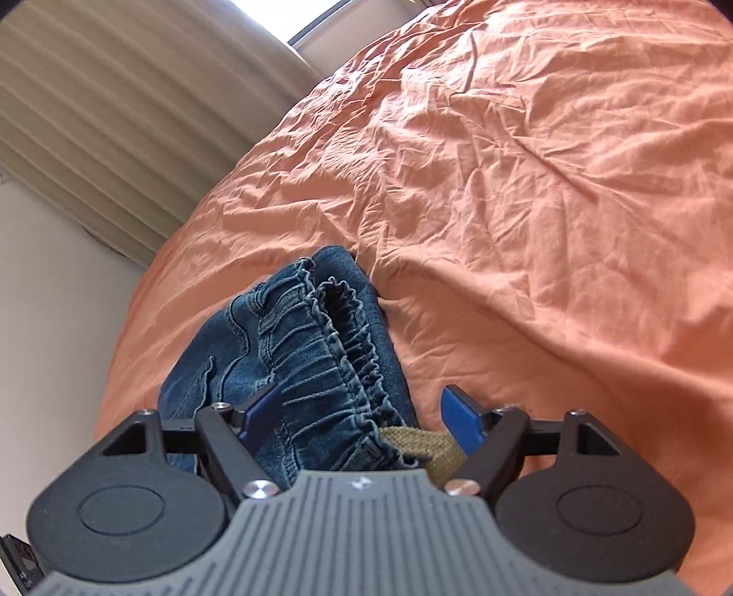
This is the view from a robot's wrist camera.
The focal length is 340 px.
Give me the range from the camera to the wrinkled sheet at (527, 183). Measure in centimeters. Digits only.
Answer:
21.2
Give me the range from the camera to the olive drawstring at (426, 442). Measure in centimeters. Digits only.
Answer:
15.9
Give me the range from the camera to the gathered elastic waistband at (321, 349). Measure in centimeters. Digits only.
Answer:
19.8
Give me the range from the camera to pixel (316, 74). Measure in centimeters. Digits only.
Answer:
125.0
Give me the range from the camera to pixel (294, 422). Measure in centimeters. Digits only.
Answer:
18.5
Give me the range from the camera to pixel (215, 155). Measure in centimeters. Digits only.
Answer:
142.5
